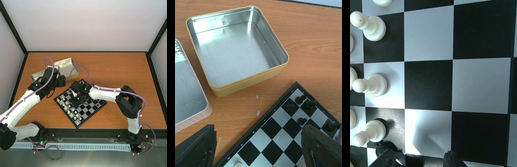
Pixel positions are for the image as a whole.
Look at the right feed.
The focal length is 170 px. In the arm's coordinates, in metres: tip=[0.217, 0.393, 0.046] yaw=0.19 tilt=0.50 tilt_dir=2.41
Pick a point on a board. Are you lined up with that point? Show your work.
Board: at (478, 84)
Where the gripper would land: (429, 147)
Offset right in the picture ≈ 0.030 m
Offset up in the picture ≈ 0.041 m
Picture right, in the arm's axes = (cos(yaw), sin(yaw)) = (cos(0.19), sin(0.19)) = (0.982, 0.189)
Picture up, in the arm's axes = (-sin(yaw), cos(yaw)) = (-0.189, 0.982)
Move = offset right · picture right + offset up · picture up = 0.030 · (0.982, 0.189) + 0.041 · (-0.189, 0.982) = (0.022, 0.046) m
New position = tip + move = (0.217, 0.393) + (0.022, 0.046) = (0.239, 0.439) m
Distance to move = √(0.022² + 0.046²) = 0.051 m
Lined up (within 0.02 m)? 0.051 ≥ 0.02, so no
